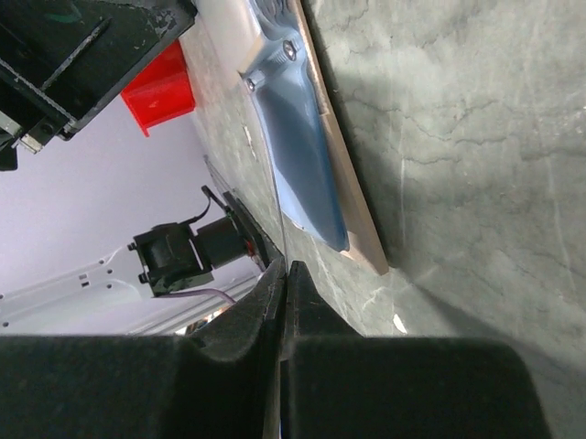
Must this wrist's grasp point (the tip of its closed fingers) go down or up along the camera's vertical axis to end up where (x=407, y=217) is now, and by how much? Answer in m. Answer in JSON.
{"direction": "up", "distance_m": 0.019}

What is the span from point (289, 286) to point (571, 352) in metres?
0.067

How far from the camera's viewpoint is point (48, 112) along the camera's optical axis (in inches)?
7.85

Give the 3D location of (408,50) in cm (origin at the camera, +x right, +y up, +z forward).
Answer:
(2.4, 3.4, 7.9)

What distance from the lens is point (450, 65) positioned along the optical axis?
7.1cm

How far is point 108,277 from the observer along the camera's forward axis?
48.6cm

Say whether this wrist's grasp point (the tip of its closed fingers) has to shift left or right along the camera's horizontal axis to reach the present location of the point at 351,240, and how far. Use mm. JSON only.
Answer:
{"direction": "right", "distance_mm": 22}

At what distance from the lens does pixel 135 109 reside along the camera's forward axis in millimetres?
476

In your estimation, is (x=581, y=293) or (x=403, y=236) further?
(x=403, y=236)

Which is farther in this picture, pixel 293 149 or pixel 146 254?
pixel 146 254

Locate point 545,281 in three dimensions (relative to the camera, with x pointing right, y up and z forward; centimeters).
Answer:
(4.6, -1.1, 7.1)

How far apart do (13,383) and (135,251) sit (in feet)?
1.661

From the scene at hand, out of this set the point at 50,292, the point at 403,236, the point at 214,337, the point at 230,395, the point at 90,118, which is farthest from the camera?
the point at 50,292

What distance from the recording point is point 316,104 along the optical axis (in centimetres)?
12.3

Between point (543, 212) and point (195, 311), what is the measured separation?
0.862 m

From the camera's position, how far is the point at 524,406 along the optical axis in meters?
0.029

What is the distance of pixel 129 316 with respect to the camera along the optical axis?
80.8 centimetres

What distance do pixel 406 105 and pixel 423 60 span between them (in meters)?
0.013

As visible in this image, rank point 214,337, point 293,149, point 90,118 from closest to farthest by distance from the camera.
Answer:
point 214,337
point 293,149
point 90,118

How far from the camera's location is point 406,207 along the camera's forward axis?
4.28 inches

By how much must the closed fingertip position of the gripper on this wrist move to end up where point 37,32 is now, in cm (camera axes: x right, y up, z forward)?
(-11.7, 10.4, 3.5)

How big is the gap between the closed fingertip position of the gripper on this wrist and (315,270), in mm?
117

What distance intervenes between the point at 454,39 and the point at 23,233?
0.846 meters

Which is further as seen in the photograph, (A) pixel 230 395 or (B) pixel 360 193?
(B) pixel 360 193

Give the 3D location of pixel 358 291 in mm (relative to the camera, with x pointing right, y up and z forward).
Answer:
(32, -34, 190)

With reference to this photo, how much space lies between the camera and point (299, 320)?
0.086 meters

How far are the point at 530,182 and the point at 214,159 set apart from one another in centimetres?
62.4
